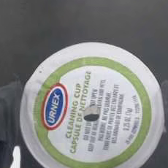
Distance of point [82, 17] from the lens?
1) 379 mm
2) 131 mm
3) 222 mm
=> 1
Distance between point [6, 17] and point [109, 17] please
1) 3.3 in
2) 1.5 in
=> 1
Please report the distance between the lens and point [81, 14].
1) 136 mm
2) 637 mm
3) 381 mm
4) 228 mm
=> 3
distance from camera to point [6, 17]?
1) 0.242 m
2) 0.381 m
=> 2
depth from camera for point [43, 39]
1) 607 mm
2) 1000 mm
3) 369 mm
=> 3
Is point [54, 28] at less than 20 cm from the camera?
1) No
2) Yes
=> 1
